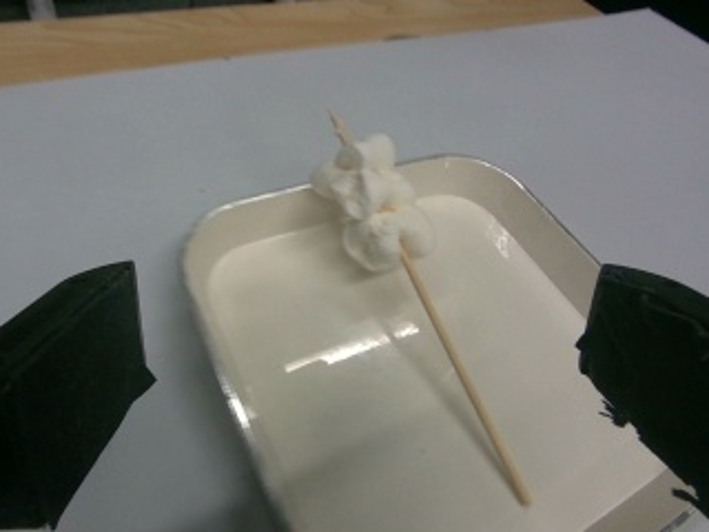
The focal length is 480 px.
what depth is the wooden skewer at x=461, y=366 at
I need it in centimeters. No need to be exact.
17
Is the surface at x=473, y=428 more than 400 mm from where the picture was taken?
No
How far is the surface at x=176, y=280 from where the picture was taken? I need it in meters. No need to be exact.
0.17
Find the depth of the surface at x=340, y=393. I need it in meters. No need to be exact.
0.16
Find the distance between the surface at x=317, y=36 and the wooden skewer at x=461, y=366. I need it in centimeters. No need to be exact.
27
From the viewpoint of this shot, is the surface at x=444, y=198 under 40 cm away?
Yes
